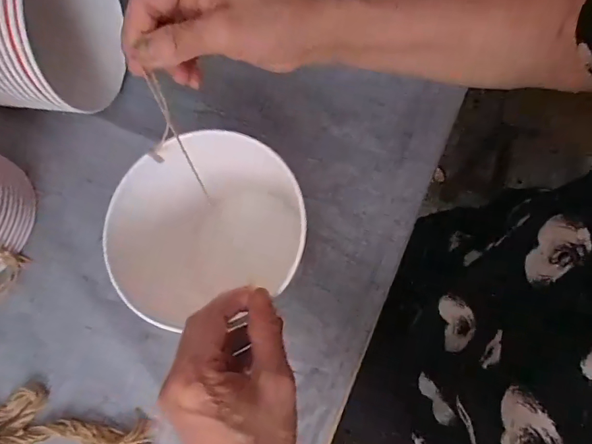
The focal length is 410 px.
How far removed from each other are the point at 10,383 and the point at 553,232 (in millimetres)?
517

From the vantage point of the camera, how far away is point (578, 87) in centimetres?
35.0

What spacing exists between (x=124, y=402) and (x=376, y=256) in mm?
306

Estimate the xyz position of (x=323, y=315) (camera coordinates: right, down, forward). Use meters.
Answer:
(0.029, 0.101, 0.445)

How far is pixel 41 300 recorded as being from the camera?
1.490 ft

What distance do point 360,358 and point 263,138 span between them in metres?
0.276

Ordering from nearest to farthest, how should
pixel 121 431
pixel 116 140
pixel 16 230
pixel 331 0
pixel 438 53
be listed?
pixel 331 0
pixel 438 53
pixel 121 431
pixel 16 230
pixel 116 140

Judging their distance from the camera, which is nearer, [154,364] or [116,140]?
[154,364]

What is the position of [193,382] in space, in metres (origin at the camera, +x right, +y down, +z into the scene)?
(-0.061, 0.095, 0.245)

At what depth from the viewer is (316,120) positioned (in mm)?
509

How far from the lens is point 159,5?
0.266 metres

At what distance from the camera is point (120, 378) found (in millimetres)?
433

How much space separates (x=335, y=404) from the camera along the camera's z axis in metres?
0.422

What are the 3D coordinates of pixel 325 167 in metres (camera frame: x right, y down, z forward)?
(0.035, -0.065, 0.498)

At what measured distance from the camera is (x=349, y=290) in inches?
17.69

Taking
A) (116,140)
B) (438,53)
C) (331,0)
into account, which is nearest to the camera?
(331,0)

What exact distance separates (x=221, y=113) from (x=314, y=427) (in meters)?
0.366

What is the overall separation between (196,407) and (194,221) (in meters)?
0.210

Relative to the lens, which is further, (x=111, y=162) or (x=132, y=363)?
(x=111, y=162)

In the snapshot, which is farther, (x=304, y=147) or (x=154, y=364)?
(x=304, y=147)

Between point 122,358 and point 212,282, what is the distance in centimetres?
12.7

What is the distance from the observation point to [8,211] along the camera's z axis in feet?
1.447

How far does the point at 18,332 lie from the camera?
445 millimetres
